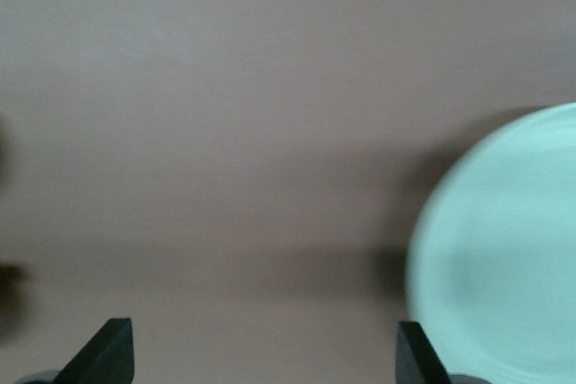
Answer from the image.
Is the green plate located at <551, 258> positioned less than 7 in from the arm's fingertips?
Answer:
No
